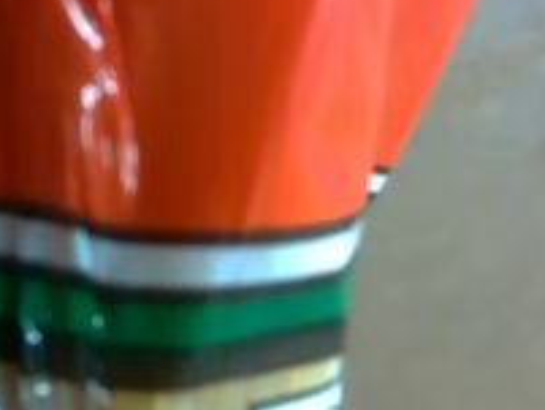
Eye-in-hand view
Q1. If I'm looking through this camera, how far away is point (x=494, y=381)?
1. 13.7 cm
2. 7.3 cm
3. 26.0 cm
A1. 3

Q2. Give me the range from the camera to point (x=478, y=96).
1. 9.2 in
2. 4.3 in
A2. 1

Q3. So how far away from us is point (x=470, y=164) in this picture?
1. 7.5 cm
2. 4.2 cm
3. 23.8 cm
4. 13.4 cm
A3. 3

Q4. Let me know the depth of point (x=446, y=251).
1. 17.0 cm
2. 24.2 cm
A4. 2

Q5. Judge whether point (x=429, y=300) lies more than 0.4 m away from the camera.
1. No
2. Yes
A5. 1

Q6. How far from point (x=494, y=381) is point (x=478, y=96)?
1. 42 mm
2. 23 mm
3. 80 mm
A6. 3

